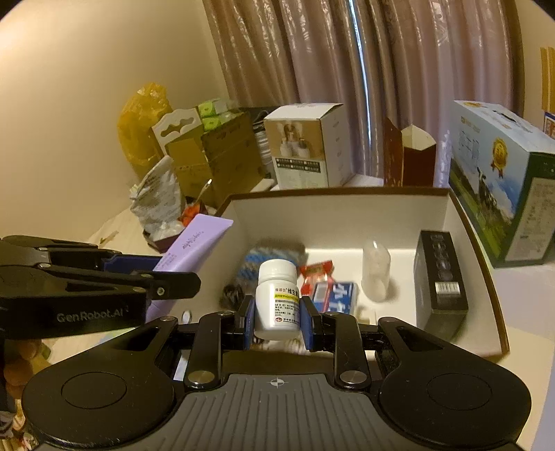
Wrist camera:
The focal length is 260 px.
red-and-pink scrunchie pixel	Not found
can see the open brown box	True
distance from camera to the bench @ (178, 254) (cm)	No bench in this image
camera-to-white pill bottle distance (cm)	13.1
